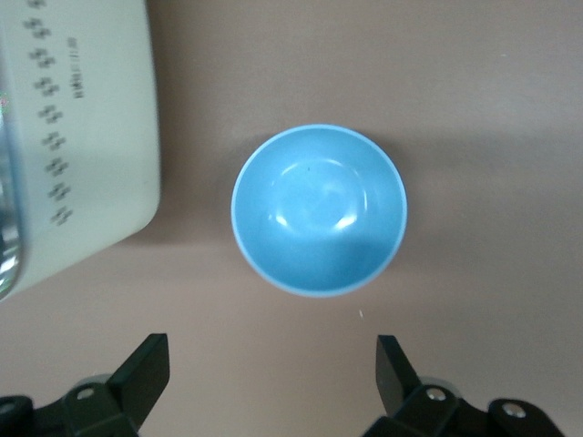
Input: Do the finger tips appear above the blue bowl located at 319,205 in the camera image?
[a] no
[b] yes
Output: [a]
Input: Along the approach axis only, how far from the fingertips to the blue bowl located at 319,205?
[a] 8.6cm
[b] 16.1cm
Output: [b]
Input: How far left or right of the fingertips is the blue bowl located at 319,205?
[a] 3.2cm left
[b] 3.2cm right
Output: [b]
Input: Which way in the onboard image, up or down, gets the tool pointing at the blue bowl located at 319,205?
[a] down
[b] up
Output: [b]
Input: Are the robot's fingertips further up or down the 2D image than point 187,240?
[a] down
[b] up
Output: [a]
